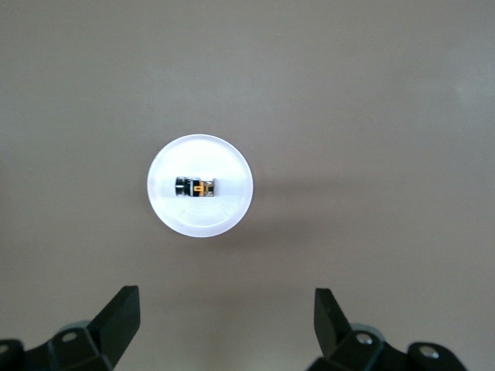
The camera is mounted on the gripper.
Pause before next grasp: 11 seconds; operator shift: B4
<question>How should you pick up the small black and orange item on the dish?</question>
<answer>Grip it gently across its narrow sides and lift it straight up without tipping the dish.</answer>
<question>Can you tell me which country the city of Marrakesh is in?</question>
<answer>Morocco</answer>
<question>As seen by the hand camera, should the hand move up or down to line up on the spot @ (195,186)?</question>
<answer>Up, as the camera sees it.</answer>
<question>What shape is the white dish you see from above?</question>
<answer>Round, like a disc</answer>
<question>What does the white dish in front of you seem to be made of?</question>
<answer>Probably plastic</answer>
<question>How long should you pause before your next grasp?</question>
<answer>You should pause for 11 seconds.</answer>
